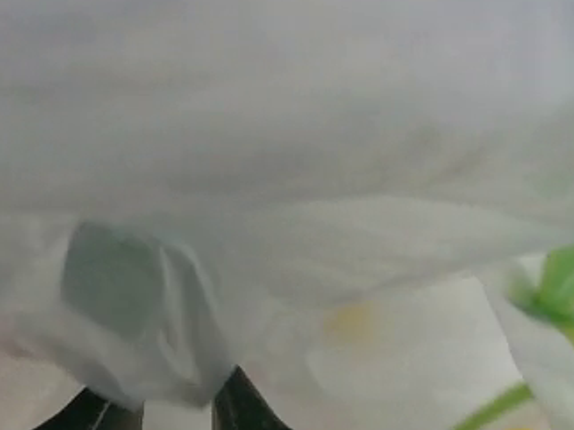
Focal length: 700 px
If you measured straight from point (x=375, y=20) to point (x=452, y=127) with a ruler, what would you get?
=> about 4.0 centimeters
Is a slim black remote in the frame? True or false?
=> false
